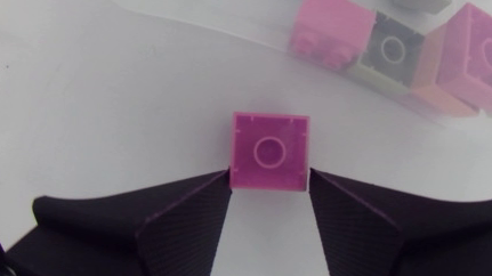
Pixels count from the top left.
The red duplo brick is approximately 38 mm in width.
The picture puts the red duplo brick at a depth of 127 mm.
